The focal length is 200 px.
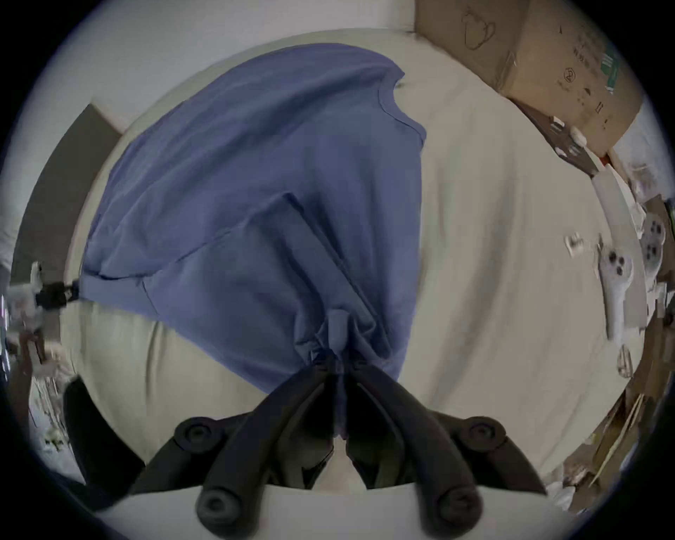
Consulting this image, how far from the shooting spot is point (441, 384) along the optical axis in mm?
102

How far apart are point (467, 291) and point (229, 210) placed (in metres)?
0.183

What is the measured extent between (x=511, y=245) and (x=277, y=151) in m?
0.206

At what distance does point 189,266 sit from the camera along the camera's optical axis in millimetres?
131

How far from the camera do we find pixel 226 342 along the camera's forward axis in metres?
0.118

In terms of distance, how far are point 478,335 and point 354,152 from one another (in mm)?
157

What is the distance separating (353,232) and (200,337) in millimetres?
134

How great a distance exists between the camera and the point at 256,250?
129mm

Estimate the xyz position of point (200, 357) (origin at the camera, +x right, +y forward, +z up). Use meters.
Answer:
(-0.105, 0.120, -0.067)

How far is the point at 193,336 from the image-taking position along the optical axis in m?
0.120

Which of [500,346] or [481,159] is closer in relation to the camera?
[500,346]

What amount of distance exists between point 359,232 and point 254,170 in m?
0.102

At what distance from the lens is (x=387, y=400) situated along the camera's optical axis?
6.1 centimetres

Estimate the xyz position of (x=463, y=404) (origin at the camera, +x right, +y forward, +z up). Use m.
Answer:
(0.085, 0.096, -0.090)

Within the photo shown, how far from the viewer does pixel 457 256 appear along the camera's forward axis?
12.1 cm

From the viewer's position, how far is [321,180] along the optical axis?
13.4cm

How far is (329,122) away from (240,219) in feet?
0.366

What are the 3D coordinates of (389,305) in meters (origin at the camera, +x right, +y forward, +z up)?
(0.031, 0.117, -0.021)

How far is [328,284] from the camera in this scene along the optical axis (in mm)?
123

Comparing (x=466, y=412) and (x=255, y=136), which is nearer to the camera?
(x=466, y=412)
